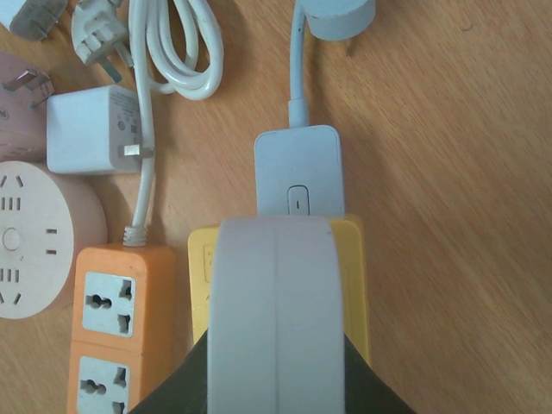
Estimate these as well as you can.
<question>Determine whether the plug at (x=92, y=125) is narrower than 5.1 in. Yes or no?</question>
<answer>yes</answer>
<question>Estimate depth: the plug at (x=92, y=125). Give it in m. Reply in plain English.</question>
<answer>The plug at (x=92, y=125) lies at roughly 0.19 m from the camera.</answer>
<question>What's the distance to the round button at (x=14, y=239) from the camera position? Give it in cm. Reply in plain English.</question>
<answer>From the lens, the round button at (x=14, y=239) is about 21 cm away.</answer>
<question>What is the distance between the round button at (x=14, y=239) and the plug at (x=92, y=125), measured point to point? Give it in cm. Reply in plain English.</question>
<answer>The round button at (x=14, y=239) and the plug at (x=92, y=125) sit about 9 cm from each other.</answer>
